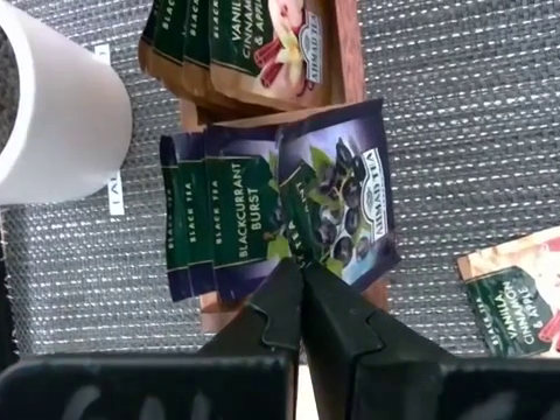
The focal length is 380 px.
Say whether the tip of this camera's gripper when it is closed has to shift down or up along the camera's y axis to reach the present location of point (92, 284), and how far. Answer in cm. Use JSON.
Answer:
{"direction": "down", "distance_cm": 2.5}

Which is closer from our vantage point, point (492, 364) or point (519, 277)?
point (492, 364)

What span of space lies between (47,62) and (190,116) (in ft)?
0.220

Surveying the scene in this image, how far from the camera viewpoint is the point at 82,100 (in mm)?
179

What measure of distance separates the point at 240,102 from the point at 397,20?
4.03 inches

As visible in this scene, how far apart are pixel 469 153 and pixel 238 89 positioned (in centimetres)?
11.7

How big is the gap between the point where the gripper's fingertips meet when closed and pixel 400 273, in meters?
0.099

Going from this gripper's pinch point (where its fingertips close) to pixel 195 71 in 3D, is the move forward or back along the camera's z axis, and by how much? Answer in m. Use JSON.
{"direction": "forward", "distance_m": 0.027}

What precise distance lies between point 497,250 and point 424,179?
4.8 centimetres

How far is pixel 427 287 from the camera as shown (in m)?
0.190

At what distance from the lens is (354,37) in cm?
14.8

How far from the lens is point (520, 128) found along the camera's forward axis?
18.0cm

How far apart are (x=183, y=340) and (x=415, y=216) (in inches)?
5.71

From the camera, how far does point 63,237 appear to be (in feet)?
0.756

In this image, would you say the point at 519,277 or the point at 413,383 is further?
the point at 519,277

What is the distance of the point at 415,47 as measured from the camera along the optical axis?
18.8 cm

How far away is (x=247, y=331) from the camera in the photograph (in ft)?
0.206

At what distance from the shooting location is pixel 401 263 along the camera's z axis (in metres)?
0.192

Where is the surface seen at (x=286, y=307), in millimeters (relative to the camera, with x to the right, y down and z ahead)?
(1, 19, 73)

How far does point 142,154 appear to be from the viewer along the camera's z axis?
0.219 metres

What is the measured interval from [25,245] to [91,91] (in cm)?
11.8

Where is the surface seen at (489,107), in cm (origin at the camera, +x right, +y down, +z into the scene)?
(10.0, -4.9, 18.2)

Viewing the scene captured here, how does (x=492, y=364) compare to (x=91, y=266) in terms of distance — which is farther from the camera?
(x=91, y=266)

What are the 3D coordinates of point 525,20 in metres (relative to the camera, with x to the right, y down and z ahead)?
(0.115, -0.089, 0.179)

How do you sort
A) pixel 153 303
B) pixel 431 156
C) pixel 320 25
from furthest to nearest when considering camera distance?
1. pixel 153 303
2. pixel 431 156
3. pixel 320 25

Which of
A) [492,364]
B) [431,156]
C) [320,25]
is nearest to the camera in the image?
[492,364]

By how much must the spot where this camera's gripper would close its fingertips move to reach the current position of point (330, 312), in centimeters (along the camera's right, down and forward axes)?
(0.2, -0.1, -3.7)
